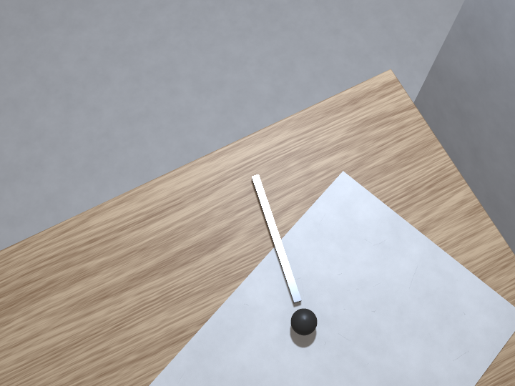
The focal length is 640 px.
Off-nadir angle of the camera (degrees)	20
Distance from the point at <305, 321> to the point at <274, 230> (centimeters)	17
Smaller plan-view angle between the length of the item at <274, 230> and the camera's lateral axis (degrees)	72
